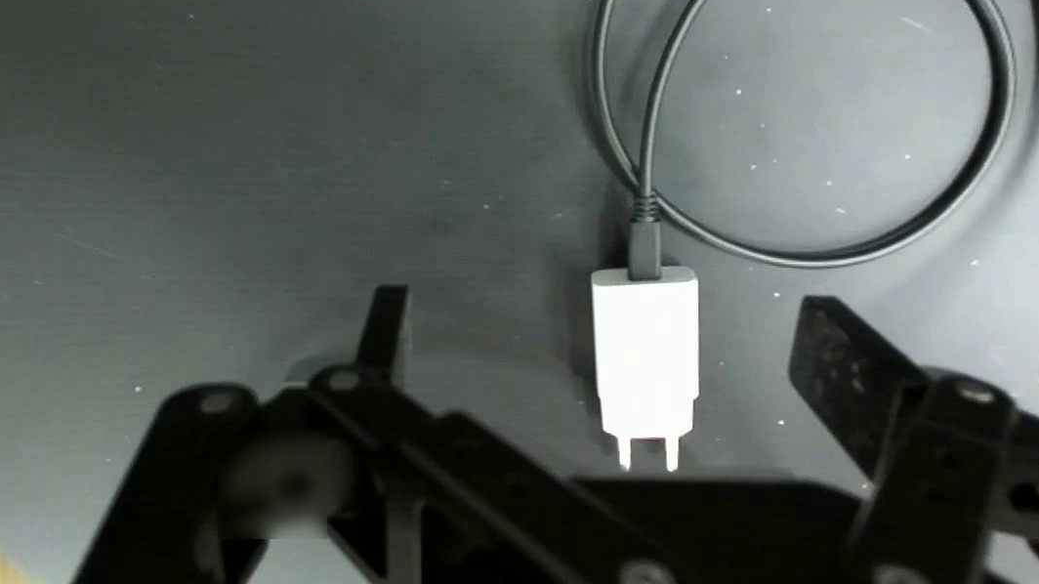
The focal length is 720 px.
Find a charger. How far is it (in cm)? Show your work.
Position in the image: (645, 353)
Opposite edges: (596, 370), (697, 367)
Size in pixels = √((697 - 596)² + (370 - 367)²) = 101 px
True size ≈ 3.8 cm
Distance from the camera = focal length · true size / size in pixels = 720 · 3.8 / 101 = 27.1 cm
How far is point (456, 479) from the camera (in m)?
0.086
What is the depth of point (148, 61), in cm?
29.0
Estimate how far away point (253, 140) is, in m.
0.294
